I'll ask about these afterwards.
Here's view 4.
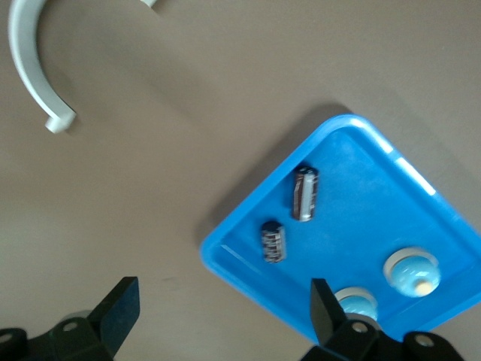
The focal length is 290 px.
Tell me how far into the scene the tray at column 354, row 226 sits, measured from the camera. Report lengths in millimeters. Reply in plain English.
The tray at column 354, row 226 has a depth from the camera of 380mm.
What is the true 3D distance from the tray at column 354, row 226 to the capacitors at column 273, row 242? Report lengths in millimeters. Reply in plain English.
Going straight from the tray at column 354, row 226 to the capacitors at column 273, row 242 covers 111mm.
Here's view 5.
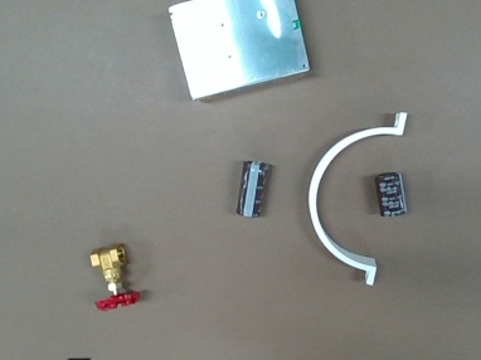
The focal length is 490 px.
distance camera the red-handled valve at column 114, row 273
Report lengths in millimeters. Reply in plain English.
Relative to the camera, the red-handled valve at column 114, row 273 sits at a depth of 587mm.
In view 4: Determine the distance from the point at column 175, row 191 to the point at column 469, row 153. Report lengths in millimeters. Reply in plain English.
The segment joining the point at column 175, row 191 and the point at column 469, row 153 has a length of 355mm.
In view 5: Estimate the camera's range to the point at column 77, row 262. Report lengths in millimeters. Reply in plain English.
Looking through the camera, the point at column 77, row 262 is about 609mm away.
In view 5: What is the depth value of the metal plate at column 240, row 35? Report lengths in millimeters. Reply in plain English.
The distance between the lens and the metal plate at column 240, row 35 is 522mm.
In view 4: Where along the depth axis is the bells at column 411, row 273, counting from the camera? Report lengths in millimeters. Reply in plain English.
By my estimate, the bells at column 411, row 273 are 369mm from the camera.
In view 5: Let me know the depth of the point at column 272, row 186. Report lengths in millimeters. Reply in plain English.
The point at column 272, row 186 sits 576mm from the camera.
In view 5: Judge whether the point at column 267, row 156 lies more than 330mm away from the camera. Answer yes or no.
Yes.
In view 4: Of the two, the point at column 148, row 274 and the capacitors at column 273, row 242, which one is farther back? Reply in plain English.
Between the capacitors at column 273, row 242 and the point at column 148, row 274, the one that lies farther from the camera is the point at column 148, row 274.
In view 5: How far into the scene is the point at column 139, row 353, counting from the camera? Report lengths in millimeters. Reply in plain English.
The depth of the point at column 139, row 353 is 617mm.
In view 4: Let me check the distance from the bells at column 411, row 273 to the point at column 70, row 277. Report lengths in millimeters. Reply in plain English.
Straight-line distance, the bells at column 411, row 273 to the point at column 70, row 277: 486mm.
